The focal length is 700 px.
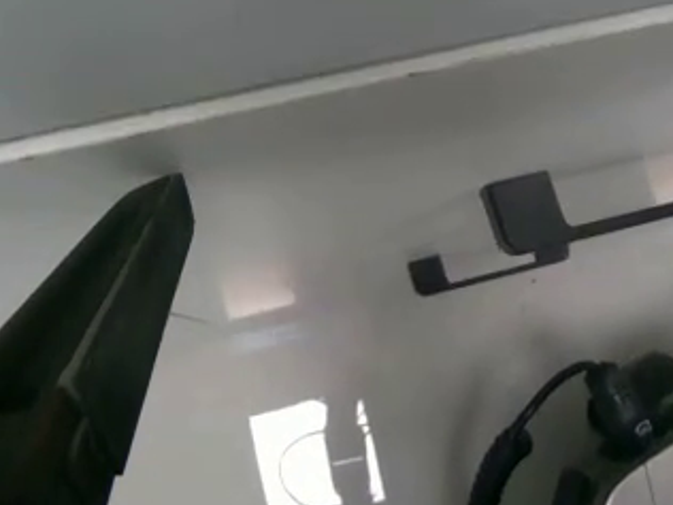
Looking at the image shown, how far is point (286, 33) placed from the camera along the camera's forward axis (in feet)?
0.324

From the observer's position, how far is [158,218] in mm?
114

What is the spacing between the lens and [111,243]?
4.29 inches

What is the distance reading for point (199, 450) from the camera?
0.623 metres

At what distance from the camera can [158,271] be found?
11.3 cm

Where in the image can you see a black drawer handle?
(603, 218)
